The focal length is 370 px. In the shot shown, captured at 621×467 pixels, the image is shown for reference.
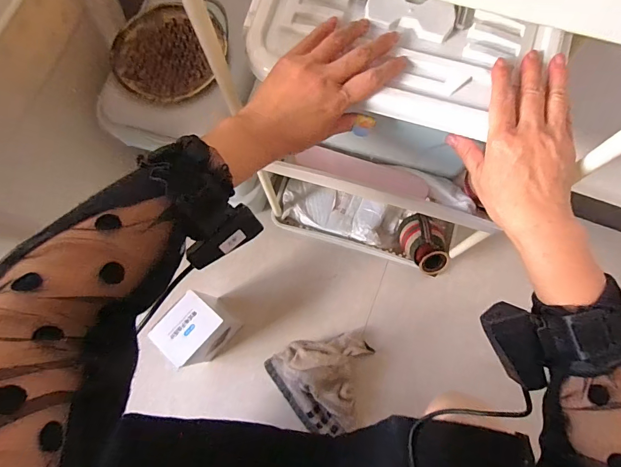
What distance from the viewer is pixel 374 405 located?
694 mm

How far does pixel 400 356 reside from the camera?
729mm

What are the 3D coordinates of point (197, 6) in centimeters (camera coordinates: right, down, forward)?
(-8.5, -17.0, 29.0)

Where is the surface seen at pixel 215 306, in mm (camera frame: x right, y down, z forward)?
(-197, 153, 765)

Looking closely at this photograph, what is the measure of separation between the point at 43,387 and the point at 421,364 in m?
0.66

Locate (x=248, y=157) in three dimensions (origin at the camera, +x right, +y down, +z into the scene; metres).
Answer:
(-0.050, -0.061, 0.307)

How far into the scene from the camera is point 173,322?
60.6 cm

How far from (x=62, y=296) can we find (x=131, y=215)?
0.07 metres

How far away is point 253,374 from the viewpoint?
2.428 ft

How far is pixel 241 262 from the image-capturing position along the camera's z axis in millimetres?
777

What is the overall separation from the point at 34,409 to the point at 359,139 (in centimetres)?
36.3

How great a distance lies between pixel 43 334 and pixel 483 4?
313mm

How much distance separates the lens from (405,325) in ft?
2.44

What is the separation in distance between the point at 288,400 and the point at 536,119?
0.63 metres

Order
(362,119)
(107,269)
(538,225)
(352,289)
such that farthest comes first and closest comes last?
(352,289)
(362,119)
(538,225)
(107,269)

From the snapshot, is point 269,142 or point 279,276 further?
point 279,276

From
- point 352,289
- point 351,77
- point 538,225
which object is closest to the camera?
point 538,225

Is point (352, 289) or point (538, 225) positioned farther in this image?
point (352, 289)

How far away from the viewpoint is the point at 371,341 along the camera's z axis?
2.414ft

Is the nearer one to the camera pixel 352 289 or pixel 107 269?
pixel 107 269

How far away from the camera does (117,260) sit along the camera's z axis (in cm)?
24.8

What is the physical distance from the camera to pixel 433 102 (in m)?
0.34

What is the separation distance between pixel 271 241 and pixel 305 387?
0.30m
